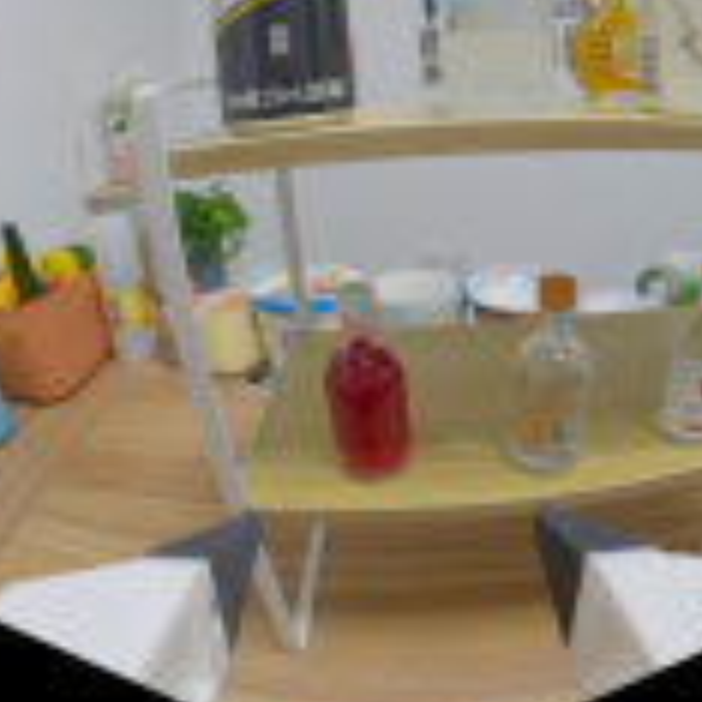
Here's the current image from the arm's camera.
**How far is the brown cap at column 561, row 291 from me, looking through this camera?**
8.4 inches

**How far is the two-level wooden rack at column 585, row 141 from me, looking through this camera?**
6.1 inches

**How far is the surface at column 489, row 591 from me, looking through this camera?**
14.1 inches

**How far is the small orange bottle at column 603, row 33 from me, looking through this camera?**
9.5 inches

